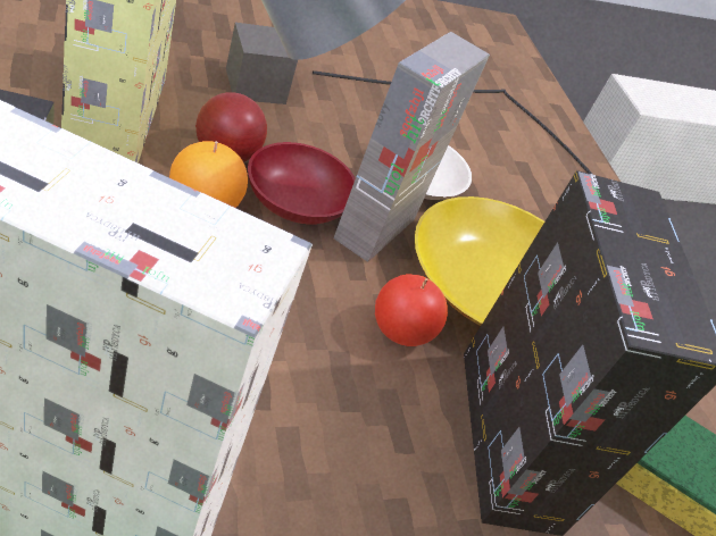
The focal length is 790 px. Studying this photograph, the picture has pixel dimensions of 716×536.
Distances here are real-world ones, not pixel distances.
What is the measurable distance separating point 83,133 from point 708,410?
0.61 m

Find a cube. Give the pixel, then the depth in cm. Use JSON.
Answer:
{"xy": [259, 64], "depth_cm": 81.3}

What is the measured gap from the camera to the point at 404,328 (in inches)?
24.73

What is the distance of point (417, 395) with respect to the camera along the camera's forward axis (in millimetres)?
629

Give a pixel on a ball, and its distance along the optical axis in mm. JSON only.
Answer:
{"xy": [233, 124], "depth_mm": 713}

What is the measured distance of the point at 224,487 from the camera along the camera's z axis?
392mm

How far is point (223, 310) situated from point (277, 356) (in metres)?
0.37

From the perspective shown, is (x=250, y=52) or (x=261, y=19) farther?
(x=261, y=19)

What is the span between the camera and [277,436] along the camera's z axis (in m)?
0.56

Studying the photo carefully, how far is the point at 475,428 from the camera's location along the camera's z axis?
612 millimetres

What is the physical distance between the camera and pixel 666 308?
0.46 metres

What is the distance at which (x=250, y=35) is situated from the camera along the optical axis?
0.82 m

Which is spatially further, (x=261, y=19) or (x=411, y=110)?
(x=261, y=19)

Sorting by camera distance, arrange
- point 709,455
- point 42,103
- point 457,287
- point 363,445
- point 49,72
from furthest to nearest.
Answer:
1. point 49,72
2. point 457,287
3. point 709,455
4. point 363,445
5. point 42,103

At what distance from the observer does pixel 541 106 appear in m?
1.03

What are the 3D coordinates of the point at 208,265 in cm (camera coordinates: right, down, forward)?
(-5.0, -0.1, 26.6)

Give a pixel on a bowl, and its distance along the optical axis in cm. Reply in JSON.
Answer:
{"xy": [300, 182], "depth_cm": 76.7}

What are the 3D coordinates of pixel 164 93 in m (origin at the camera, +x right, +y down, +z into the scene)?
(-0.199, -0.179, 0.810)

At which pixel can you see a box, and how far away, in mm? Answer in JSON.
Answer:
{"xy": [585, 357], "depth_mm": 468}

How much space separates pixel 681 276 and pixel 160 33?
1.541ft

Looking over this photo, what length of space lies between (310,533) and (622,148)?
195.3 centimetres
